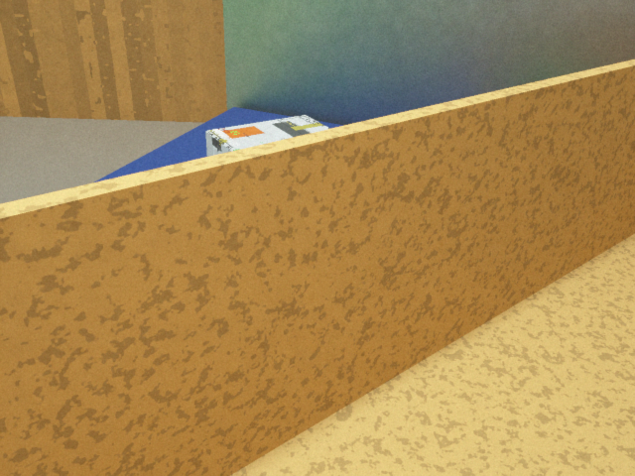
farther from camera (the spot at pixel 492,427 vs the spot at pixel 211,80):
The spot at pixel 211,80.
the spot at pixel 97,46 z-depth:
119.4 inches.
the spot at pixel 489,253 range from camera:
9.9 inches.
